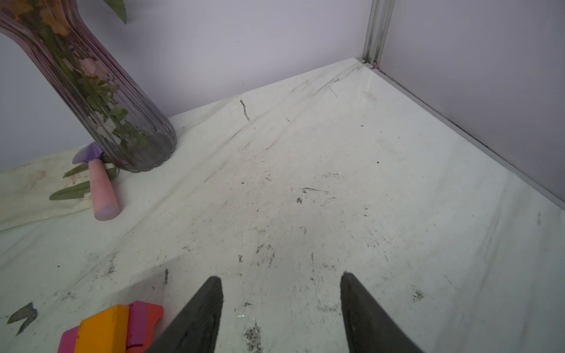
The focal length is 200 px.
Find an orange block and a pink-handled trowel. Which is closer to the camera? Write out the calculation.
Orange block: at (103, 331), depth ≈ 14.7 cm
Pink-handled trowel: at (104, 204), depth ≈ 26.1 cm
Compare the depths: 14.7 < 26.1
Answer: orange block
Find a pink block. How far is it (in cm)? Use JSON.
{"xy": [71, 341], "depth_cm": 15.9}
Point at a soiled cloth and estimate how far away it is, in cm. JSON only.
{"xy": [44, 179], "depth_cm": 32.0}
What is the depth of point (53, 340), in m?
0.20
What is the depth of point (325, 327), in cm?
18.0
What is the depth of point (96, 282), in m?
0.23
